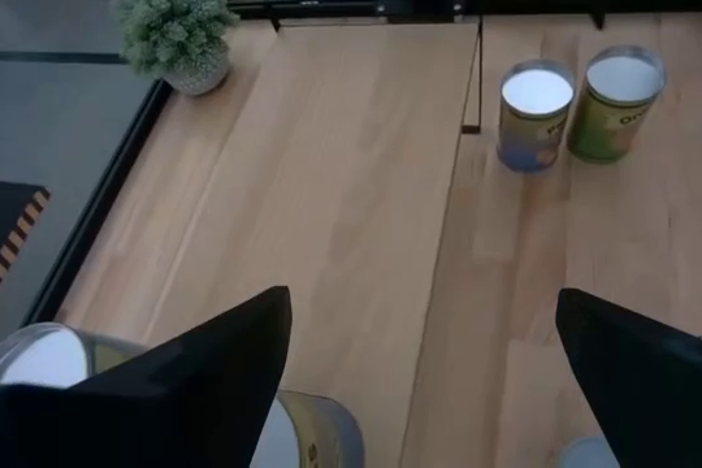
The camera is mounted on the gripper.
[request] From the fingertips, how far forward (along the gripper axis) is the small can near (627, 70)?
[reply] 31.3 cm
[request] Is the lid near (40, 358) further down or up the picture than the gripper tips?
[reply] down
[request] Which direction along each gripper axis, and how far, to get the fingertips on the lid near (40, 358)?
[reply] 18.3 cm left; 6.9 cm down; 7.4 cm forward
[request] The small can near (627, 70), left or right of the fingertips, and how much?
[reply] 20.1 cm right
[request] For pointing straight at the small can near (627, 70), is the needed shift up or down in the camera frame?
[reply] up
